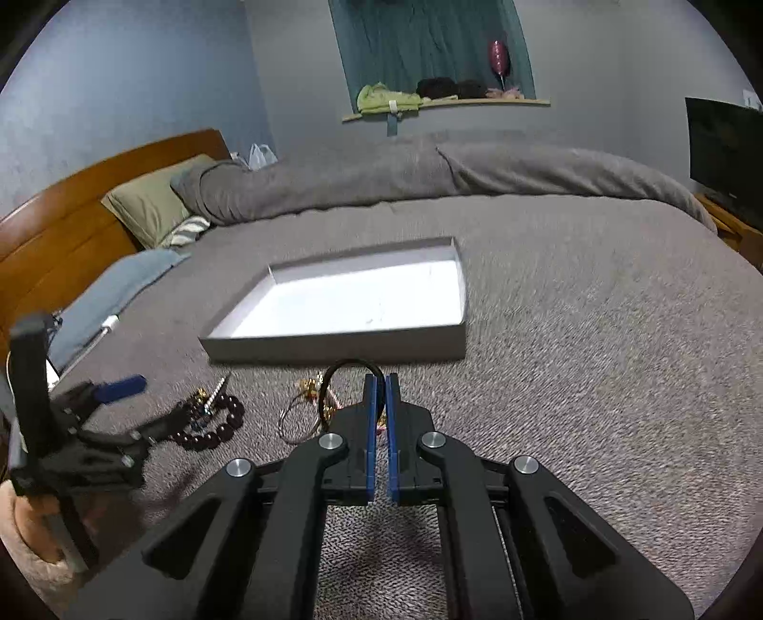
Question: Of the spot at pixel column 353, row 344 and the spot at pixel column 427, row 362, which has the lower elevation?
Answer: The spot at pixel column 427, row 362.

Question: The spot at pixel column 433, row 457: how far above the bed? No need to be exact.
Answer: 0.09 metres.

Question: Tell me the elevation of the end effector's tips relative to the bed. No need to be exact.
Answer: 0.07 metres.

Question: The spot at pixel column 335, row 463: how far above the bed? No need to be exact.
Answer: 0.10 metres.

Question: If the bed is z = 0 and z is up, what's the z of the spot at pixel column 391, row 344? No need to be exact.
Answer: 0.02 metres.

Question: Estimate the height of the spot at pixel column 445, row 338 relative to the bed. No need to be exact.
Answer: 0.02 metres.

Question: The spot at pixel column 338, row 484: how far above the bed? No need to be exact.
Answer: 0.10 metres.

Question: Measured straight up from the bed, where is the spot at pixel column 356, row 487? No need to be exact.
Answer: 0.10 metres.

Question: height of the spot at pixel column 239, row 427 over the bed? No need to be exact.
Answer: 0.00 metres.

